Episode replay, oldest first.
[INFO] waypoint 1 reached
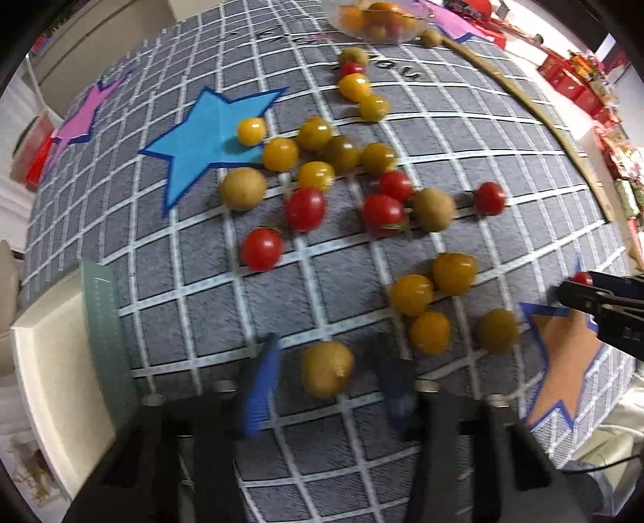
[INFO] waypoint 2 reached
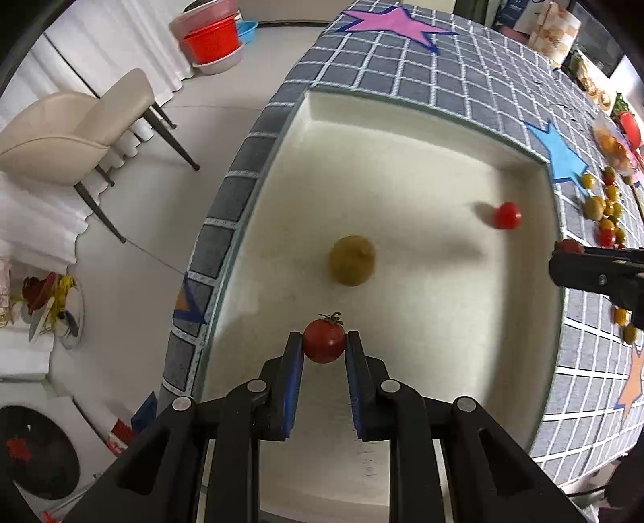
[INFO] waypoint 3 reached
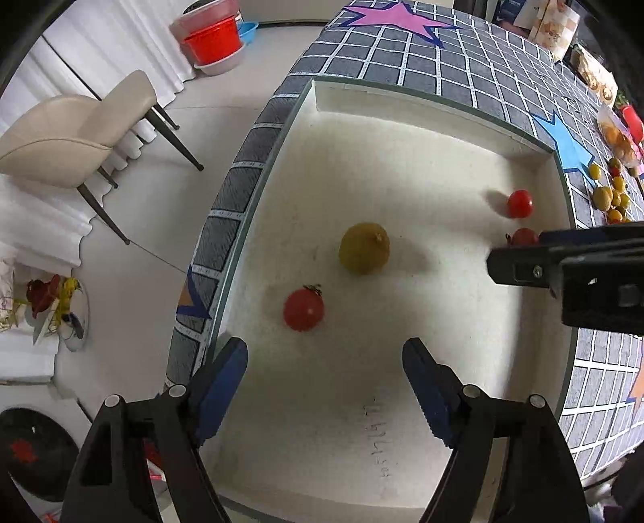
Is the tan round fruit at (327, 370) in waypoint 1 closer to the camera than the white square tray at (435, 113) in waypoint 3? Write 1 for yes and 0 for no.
1
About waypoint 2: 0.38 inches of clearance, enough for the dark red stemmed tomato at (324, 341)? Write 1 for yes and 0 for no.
0
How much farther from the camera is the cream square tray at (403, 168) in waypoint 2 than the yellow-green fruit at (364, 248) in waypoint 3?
1.8 inches.
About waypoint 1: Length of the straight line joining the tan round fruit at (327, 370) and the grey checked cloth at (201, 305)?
About 3.2 inches.
